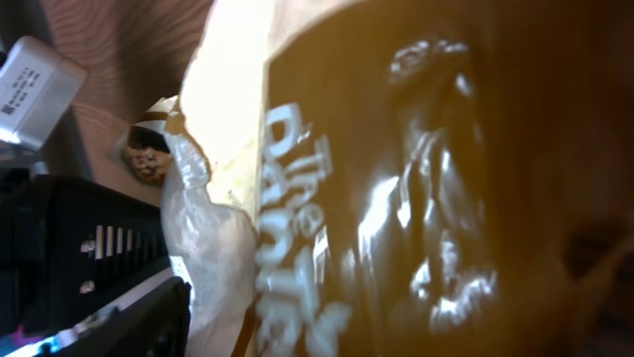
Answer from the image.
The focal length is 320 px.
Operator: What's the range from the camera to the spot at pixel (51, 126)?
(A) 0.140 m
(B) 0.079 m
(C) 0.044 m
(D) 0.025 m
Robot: A
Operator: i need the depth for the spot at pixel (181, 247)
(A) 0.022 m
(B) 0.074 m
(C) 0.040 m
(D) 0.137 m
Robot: D
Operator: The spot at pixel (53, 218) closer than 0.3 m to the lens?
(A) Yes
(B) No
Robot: A
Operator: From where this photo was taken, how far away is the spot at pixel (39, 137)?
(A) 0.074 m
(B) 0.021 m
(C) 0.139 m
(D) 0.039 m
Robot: C
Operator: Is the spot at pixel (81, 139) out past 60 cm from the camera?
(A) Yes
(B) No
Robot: B
